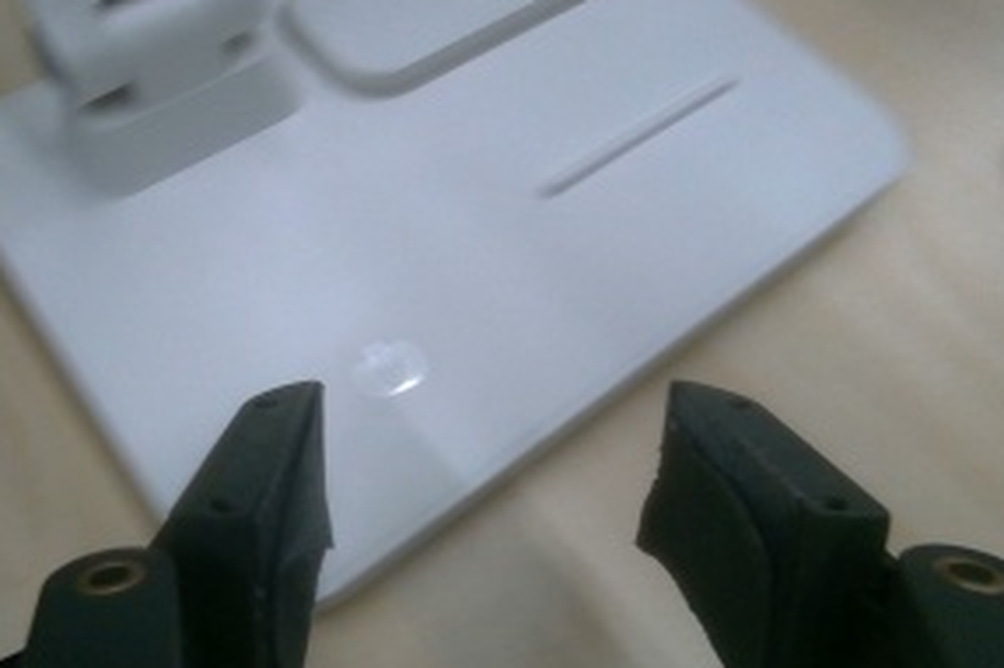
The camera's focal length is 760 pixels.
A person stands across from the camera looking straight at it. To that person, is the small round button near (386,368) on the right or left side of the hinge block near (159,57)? Left.
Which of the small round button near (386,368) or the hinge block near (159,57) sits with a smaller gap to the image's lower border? The small round button.
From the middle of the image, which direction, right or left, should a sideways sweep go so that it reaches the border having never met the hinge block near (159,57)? Right.
